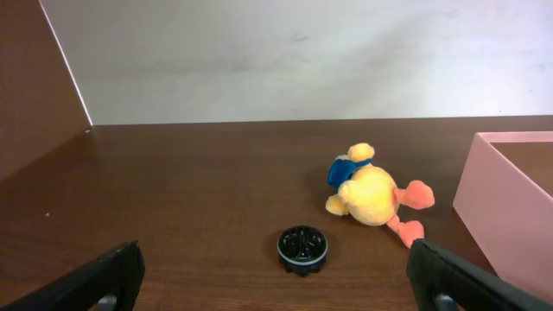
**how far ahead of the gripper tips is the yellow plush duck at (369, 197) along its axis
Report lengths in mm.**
183

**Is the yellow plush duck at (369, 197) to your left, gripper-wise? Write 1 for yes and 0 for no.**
0

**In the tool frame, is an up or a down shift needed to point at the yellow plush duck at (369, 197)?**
down

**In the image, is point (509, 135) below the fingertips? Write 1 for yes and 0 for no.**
0

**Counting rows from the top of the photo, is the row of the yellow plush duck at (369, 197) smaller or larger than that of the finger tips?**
smaller

